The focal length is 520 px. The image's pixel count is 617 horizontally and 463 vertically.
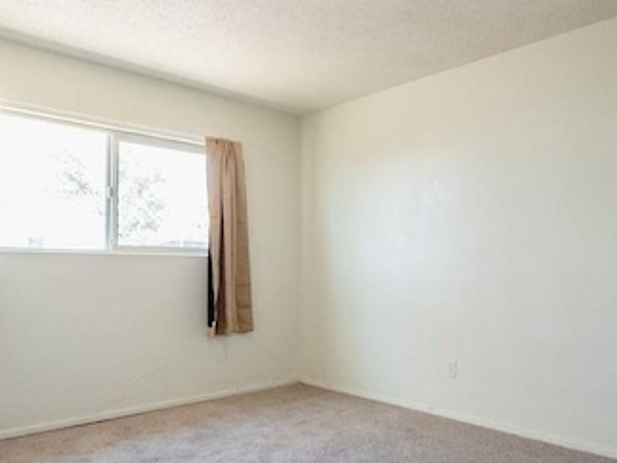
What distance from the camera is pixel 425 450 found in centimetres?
296

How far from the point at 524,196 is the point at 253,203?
2.38 m

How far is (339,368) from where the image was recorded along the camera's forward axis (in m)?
4.57

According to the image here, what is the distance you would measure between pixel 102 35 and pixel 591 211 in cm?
322

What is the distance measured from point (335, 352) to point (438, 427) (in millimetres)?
1385

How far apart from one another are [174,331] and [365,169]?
6.75ft

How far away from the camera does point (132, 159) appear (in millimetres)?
4160

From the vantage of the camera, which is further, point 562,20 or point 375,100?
point 375,100

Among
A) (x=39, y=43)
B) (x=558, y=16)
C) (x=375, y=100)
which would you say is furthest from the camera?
(x=375, y=100)

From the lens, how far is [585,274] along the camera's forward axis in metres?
2.99

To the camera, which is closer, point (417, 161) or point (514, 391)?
point (514, 391)

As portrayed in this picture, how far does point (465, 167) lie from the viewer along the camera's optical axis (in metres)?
3.71

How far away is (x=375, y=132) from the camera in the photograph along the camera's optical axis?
4.43 metres

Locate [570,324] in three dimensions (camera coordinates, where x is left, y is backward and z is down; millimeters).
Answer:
(-1613, -3033, 570)

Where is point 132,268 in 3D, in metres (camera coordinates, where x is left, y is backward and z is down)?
(1.29, -4.04, 0.29)

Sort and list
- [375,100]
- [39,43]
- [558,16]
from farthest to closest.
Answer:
1. [375,100]
2. [39,43]
3. [558,16]

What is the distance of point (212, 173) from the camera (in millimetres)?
4419

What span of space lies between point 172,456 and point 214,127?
8.71ft

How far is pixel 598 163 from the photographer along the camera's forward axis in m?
2.99

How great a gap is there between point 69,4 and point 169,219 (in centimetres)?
169

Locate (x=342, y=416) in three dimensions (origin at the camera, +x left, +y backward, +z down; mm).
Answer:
(-262, -3715, 1345)

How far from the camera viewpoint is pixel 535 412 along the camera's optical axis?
3.15 metres
